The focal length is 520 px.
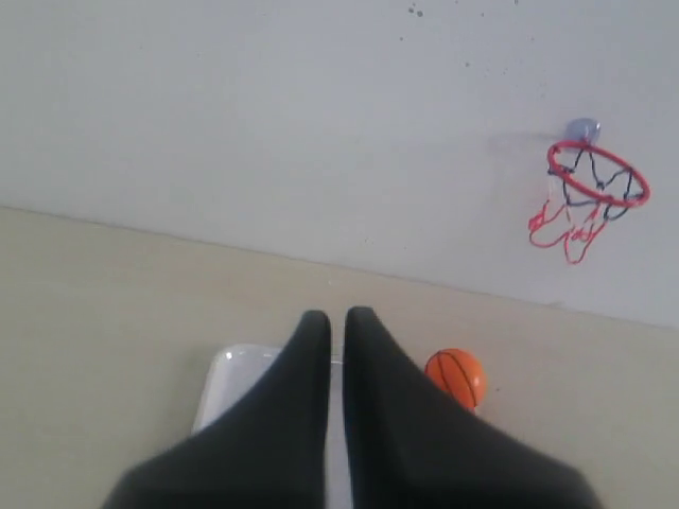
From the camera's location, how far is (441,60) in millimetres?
531

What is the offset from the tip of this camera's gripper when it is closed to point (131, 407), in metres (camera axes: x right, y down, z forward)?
(-0.176, 0.117, 0.325)

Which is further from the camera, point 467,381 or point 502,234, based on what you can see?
point 502,234

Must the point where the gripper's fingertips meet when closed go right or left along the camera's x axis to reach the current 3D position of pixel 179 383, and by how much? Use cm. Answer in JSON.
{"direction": "left", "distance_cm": 14.4}

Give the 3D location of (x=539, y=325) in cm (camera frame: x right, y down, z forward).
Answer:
(25.7, 12.0, 66.8)

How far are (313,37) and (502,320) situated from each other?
0.41m

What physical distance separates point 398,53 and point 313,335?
18.75 inches

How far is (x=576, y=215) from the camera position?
60.6 cm

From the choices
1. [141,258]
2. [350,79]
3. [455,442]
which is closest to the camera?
[455,442]

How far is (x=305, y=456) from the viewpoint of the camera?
5.9cm

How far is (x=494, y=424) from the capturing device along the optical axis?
0.52 m

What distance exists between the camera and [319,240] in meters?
0.65

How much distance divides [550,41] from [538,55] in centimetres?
1.6

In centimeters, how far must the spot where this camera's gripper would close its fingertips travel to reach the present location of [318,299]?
49.9

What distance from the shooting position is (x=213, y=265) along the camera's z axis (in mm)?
629

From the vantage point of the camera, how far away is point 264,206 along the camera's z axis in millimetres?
626

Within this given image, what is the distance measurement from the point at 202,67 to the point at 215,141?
8.1 cm

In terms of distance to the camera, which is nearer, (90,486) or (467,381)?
(90,486)

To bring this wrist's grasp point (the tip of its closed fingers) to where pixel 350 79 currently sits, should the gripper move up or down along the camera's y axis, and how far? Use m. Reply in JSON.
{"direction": "up", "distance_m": 0.189}

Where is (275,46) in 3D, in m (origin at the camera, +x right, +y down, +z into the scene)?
(-0.062, -0.184, 0.523)

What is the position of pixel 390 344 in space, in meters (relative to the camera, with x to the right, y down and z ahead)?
(0.010, 0.021, 0.096)

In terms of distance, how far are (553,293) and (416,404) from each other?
26.55 inches

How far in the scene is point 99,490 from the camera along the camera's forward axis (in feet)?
1.25

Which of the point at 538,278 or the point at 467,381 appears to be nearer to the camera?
the point at 467,381

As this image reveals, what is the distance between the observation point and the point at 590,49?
1.730 feet

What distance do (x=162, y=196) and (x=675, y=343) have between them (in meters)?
0.69

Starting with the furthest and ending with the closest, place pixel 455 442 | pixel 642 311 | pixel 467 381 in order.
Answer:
1. pixel 642 311
2. pixel 467 381
3. pixel 455 442
